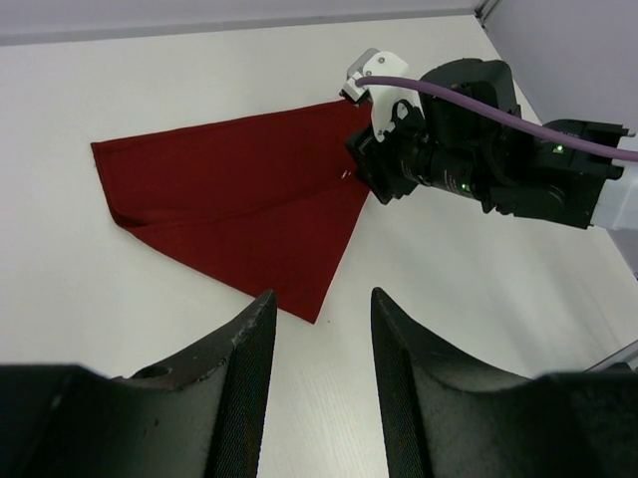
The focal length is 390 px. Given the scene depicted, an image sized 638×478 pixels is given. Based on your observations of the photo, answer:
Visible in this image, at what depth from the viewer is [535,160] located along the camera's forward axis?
11.91 inches

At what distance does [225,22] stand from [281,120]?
0.210 metres

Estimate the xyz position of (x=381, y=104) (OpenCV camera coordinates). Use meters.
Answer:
(0.056, -0.135, 0.385)

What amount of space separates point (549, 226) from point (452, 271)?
229 millimetres

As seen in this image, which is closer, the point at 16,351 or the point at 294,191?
the point at 16,351

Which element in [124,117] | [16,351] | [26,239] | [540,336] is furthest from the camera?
[540,336]

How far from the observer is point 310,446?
448mm

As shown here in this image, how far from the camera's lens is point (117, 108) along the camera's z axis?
53.2 cm

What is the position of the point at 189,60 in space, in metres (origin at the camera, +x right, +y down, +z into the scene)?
(-0.206, -0.276, 0.592)

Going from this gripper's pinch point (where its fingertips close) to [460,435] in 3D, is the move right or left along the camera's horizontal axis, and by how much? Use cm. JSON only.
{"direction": "right", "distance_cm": 2.1}

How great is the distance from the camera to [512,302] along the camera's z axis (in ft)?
1.950

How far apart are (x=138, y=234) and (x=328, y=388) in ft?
0.983

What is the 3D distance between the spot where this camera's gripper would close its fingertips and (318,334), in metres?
0.361

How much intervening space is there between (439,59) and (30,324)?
77.0cm

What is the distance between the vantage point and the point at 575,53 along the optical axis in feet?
2.379

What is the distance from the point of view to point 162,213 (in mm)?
493

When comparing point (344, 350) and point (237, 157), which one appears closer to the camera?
point (344, 350)

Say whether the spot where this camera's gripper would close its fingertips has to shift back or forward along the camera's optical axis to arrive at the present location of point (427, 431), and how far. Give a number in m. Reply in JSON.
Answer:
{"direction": "back", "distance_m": 0.086}

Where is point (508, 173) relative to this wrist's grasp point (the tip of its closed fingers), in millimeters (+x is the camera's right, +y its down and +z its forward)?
(152, -73, 168)

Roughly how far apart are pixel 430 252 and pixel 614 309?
34.6cm

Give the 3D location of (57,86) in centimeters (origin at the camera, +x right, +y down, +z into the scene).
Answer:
(-35.9, -20.8, 52.0)

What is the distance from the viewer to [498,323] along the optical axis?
57.5cm

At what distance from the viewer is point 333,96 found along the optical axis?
2.105ft

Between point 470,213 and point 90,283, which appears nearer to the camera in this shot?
point 90,283

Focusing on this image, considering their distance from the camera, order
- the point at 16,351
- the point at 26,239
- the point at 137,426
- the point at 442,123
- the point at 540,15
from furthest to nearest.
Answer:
the point at 540,15 → the point at 26,239 → the point at 16,351 → the point at 442,123 → the point at 137,426

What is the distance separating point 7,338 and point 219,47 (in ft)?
1.606

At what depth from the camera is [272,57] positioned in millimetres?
637
